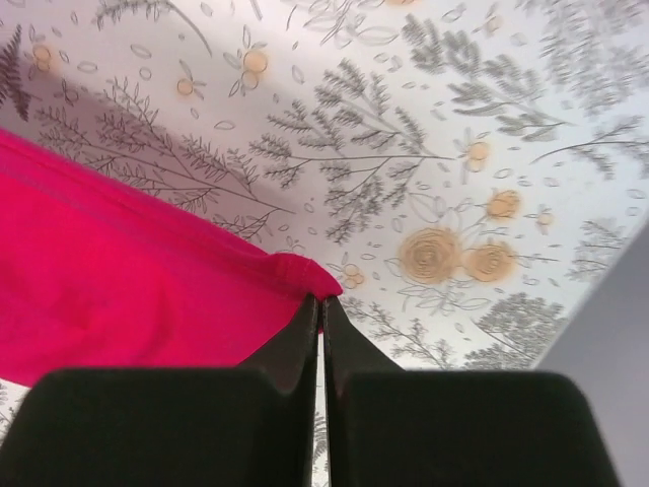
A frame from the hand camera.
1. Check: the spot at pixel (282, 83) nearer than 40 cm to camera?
yes
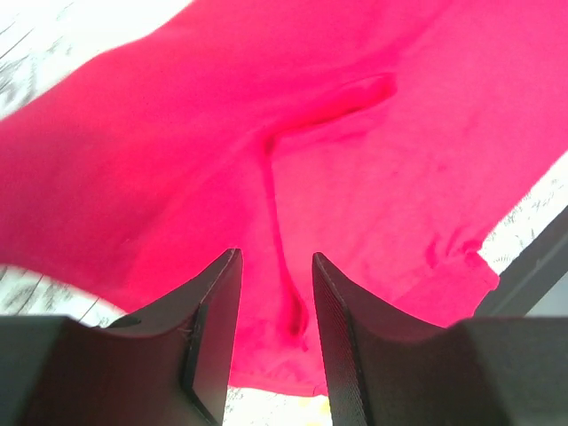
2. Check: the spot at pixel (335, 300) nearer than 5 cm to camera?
no
